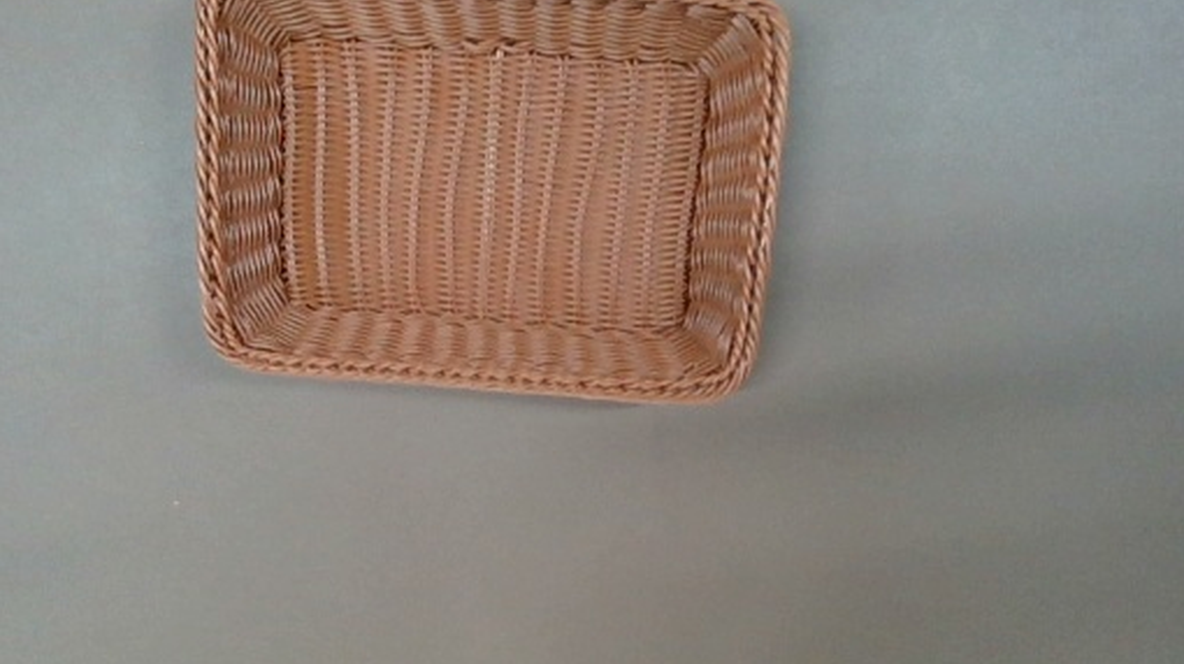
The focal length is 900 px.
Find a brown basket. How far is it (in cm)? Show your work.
Location: (486, 175)
Endpoints: (200, 152), (774, 199)
Apparent size = sqrt((774 - 200)^2 + (199 - 152)^2) = 576 px
True size: about 34.3 cm
Depth = focal length * true size / apparent size = 900 * 34.3 / 576 = 53.6 cm
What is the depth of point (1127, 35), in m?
0.57
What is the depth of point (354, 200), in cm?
59.3
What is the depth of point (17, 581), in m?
0.66
